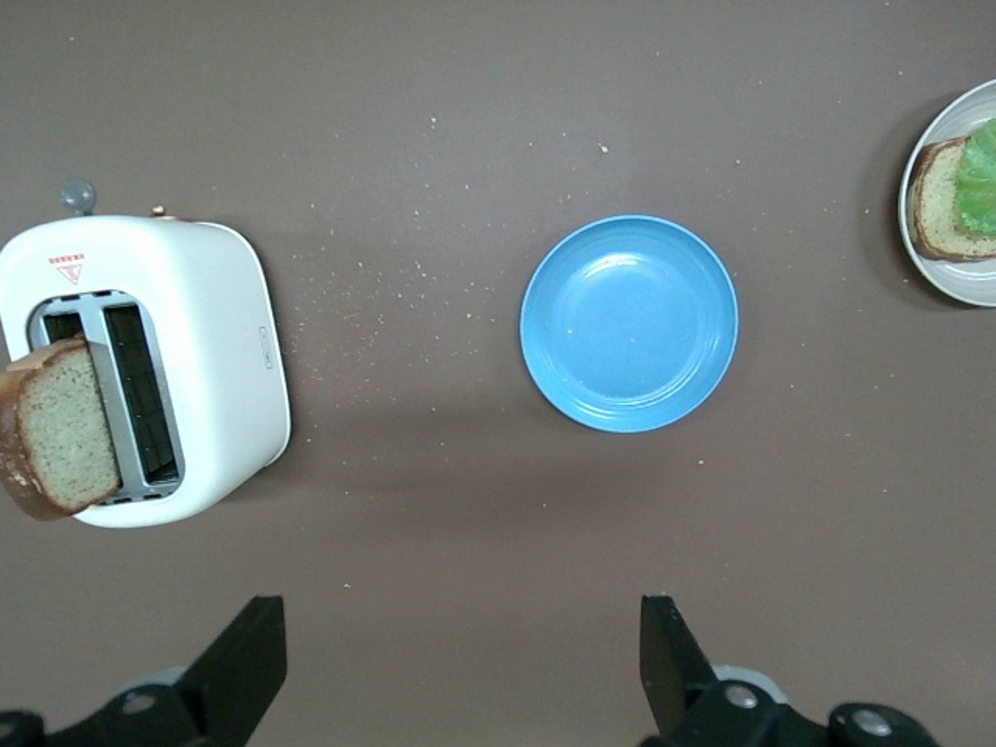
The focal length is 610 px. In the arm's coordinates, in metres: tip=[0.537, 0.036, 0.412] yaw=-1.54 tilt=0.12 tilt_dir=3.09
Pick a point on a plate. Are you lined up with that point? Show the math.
Plate: pixel (631, 319)
Going straight down, the gripper lands at: (496, 354)
Offset right in the picture ≈ 0.127 m
Offset up in the picture ≈ 0.030 m
Picture right, in the arm's axes = (cos(yaw), sin(yaw)) = (cos(-1.54), sin(-1.54)) = (0.031, -1.000)
Picture up, in the arm's axes = (-sin(yaw), cos(yaw)) = (1.000, 0.031)
Move = offset right * picture right + offset up * picture up = 0.127 * (0.031, -1.000) + 0.030 * (1.000, 0.031) = (0.034, -0.126) m
Goal = tip + move = (0.537, 0.036) + (0.034, -0.126) = (0.571, -0.090) m
Distance to move = sqrt(0.034^2 + (-0.126)^2) = 0.131 m
Lined up (within 0.02 m)? 0.131 >= 0.02, so no
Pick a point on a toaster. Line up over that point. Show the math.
Toaster: pixel (167, 299)
Going straight down, the gripper lands at: (496, 354)
Offset right in the picture ≈ -0.218 m
Offset up in the picture ≈ 0.069 m
Picture right, in the arm's axes = (cos(yaw), sin(yaw)) = (cos(-1.54), sin(-1.54)) = (0.031, -1.000)
Picture up, in the arm's axes = (-sin(yaw), cos(yaw)) = (1.000, 0.031)
Move = offset right * picture right + offset up * picture up = -0.218 * (0.031, -1.000) + 0.069 * (1.000, 0.031) = (0.062, 0.220) m
Goal = tip + move = (0.537, 0.036) + (0.062, 0.220) = (0.599, 0.256) m
Distance to move = sqrt(0.062^2 + 0.220^2) = 0.229 m
Lined up to begin with (within 0.02 m)? 0.229 >= 0.02, so no
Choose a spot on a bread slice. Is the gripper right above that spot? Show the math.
Bread slice: pixel (56, 447)
Going straight down, the gripper lands at: (496, 354)
Offset right in the picture ≈ -0.271 m
Offset up in the picture ≈ -0.018 m
Picture right, in the arm's axes = (cos(yaw), sin(yaw)) = (cos(-1.54), sin(-1.54)) = (0.031, -1.000)
Picture up, in the arm's axes = (-sin(yaw), cos(yaw)) = (1.000, 0.031)
Move = offset right * picture right + offset up * picture up = -0.271 * (0.031, -1.000) + (-0.018) * (1.000, 0.031) = (-0.026, 0.270) m
Goal = tip + move = (0.537, 0.036) + (-0.026, 0.270) = (0.511, 0.306) m
Distance to move = sqrt((-0.026)^2 + 0.270^2) = 0.271 m
Lined up (within 0.02 m)? 0.271 >= 0.02, so no
